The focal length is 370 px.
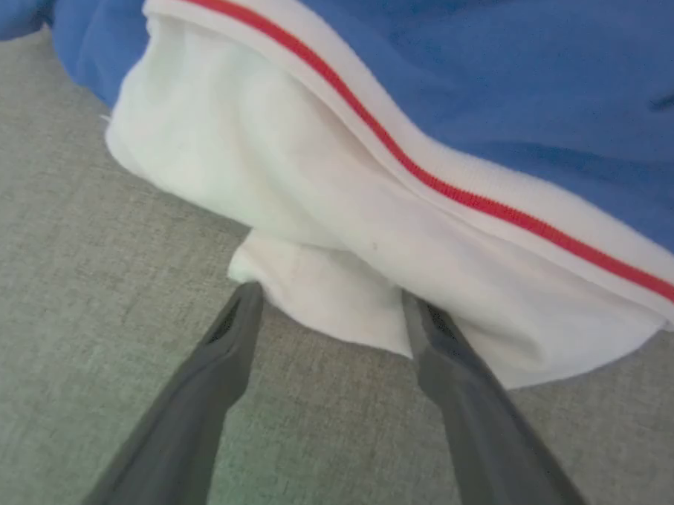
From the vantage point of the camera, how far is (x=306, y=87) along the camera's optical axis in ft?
0.309

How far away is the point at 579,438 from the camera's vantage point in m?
0.095

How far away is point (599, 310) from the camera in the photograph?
3.70 inches

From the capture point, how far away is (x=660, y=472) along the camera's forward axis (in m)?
0.093

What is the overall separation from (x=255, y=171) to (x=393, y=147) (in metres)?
0.038

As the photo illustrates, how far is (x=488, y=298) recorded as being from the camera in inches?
3.59

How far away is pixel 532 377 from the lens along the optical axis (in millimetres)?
95

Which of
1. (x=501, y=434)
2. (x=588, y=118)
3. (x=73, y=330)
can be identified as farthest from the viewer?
(x=73, y=330)

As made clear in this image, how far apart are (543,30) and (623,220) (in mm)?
53

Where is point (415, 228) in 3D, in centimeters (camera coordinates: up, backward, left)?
(0.6, -9.4, -2.0)

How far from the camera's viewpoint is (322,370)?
0.103m

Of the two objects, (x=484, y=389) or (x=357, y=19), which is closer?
(x=484, y=389)

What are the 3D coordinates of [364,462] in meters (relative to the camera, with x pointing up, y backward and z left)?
(-0.054, -0.095, -0.007)

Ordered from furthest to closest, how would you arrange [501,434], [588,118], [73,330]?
[73,330]
[588,118]
[501,434]

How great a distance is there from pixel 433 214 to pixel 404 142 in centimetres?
2.1

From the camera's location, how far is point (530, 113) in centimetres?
9.1

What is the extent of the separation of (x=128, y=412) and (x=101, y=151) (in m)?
0.096

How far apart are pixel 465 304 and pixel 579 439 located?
0.048 m

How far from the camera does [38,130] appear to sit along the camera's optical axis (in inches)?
5.94

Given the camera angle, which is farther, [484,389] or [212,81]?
[212,81]

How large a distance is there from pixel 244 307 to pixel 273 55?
0.064 meters

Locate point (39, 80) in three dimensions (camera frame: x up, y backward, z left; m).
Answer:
(0.077, -0.160, 0.133)

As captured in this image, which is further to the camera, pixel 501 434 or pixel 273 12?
pixel 273 12
